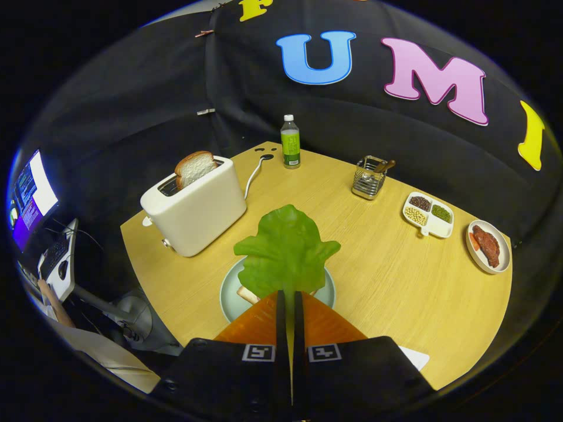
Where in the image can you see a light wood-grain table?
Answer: (410, 281)
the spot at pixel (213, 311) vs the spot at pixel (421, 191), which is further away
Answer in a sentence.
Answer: Of the two, the spot at pixel (213, 311) and the spot at pixel (421, 191), the farther is the spot at pixel (421, 191).
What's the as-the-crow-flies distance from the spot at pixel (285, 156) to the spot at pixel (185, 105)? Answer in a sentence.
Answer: The distance of the spot at pixel (285, 156) from the spot at pixel (185, 105) is about 67.8 centimeters.
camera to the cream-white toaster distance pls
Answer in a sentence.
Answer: From the lens, the cream-white toaster is about 34.5 centimeters away.
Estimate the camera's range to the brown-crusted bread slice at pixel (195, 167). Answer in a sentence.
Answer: The range from the camera to the brown-crusted bread slice at pixel (195, 167) is 33.2 centimeters.
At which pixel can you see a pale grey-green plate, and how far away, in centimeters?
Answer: (229, 292), 30.8 centimeters
